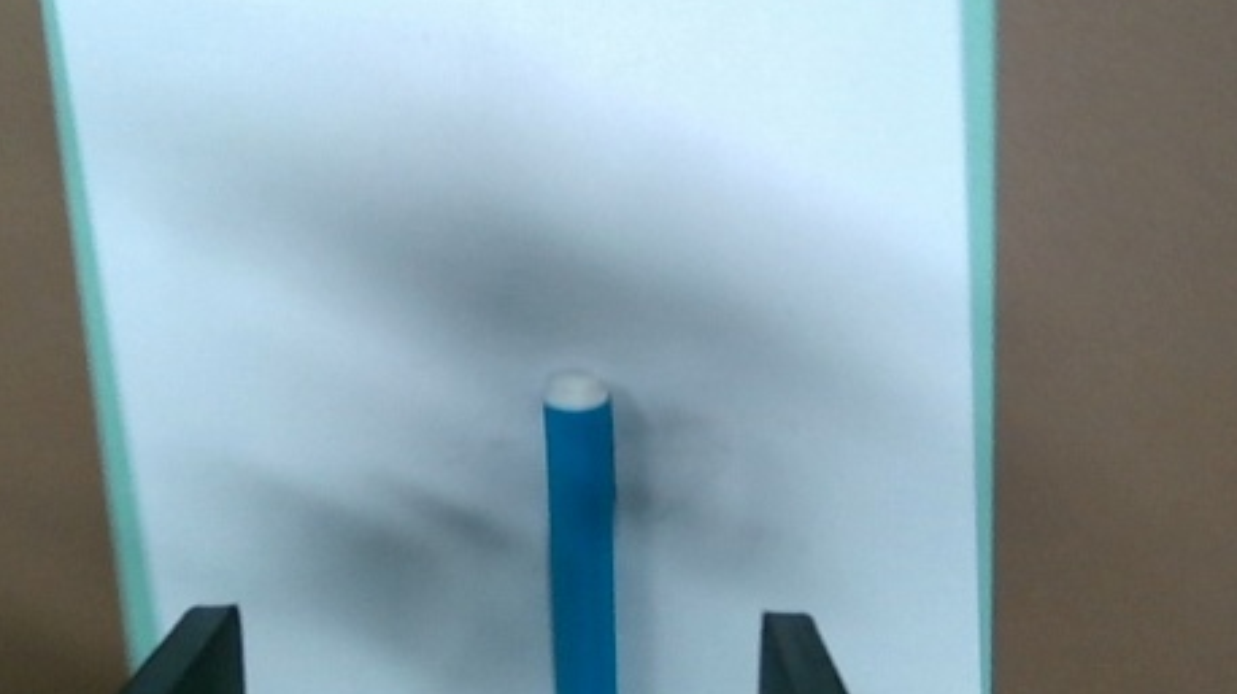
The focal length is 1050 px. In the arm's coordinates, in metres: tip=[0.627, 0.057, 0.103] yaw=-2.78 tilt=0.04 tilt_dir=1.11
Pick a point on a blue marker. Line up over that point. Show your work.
Blue marker: at (576, 401)
Where the gripper would land: (540, 466)
Error right in the image ≈ 0.009 m
Error up in the image ≈ 0.015 m
Image right, in the arm's axes = (cos(yaw), sin(yaw)) = (cos(-2.78), sin(-2.78)) = (-0.935, -0.354)
Image up, in the arm's axes = (-sin(yaw), cos(yaw)) = (0.354, -0.935)
Move = error right · image right + error up · image up = 0.009 · (-0.935, -0.354) + 0.015 · (0.354, -0.935) = (-0.003, -0.017) m
Target = tip + move = (0.627, 0.057) + (-0.003, -0.017) = (0.624, 0.040) m
Distance to move = √((-0.003)² + (-0.017)²) = 0.017 m
Already lined up (within 0.02 m)? 0.017 < 0.02, so yes
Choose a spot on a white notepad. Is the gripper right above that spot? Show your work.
White notepad: at (498, 52)
Where the gripper would land: (540, 466)
Error right in the image ≈ -0.009 m
Error up in the image ≈ 0.098 m
Image right, in the arm's axes = (cos(yaw), sin(yaw)) = (cos(-2.78), sin(-2.78)) = (-0.935, -0.354)
Image up, in the arm's axes = (-sin(yaw), cos(yaw)) = (0.354, -0.935)
Move = error right · image right + error up · image up = -0.009 · (-0.935, -0.354) + 0.098 · (0.354, -0.935) = (0.043, -0.088) m
Target = tip + move = (0.627, 0.057) + (0.043, -0.088) = (0.670, -0.031) m
Distance to move = √(0.043² + (-0.088)²) = 0.098 m
Lined up (within 0.02 m)? 0.098 ≥ 0.02, so no
